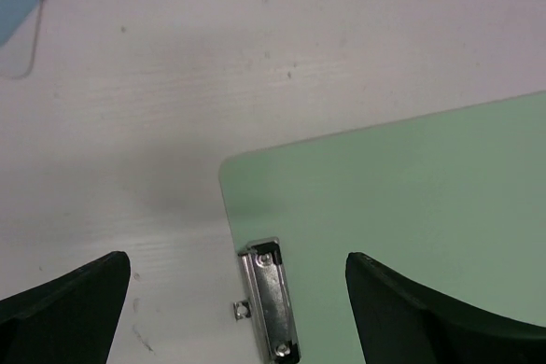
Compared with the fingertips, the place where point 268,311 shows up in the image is lower.
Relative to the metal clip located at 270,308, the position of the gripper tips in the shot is higher.
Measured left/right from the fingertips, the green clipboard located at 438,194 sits 13.7 cm right.
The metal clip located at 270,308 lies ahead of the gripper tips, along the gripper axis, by 3.1 cm.
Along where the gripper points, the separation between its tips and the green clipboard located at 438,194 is 9.2 cm.
